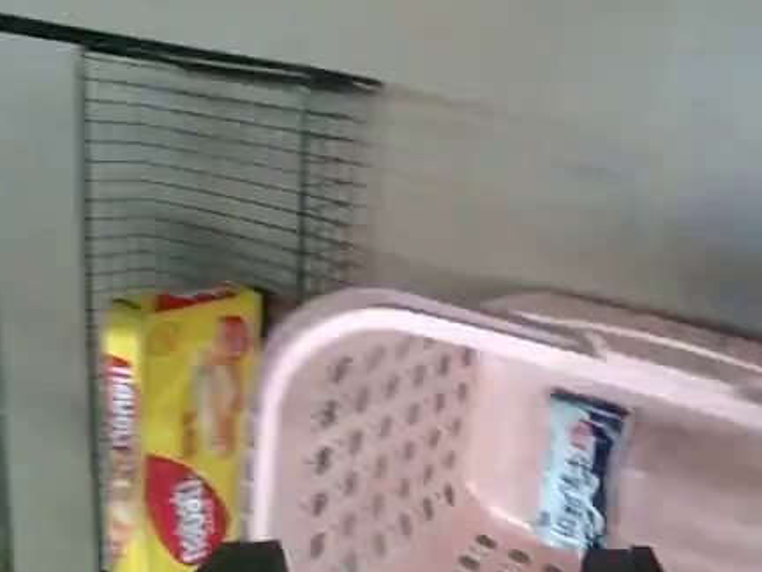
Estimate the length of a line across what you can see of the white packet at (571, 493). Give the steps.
Actual size ≈ 8.8 cm
Endpoints: (561, 547), (589, 400)
Size in the image = √((589 - 561)² + (547 - 400)²) = 150 px
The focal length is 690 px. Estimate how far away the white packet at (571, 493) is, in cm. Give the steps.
Depth = focal length · actual size / size in the image = 690 · 8.8 / 150 = 40.5 cm
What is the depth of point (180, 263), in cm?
49.4
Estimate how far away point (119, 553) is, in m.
0.436
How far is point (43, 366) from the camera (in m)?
0.584
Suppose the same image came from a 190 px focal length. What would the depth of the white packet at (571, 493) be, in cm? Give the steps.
Depth = focal length · actual size / size in the image = 190 · 8.8 / 150 = 11.1 cm
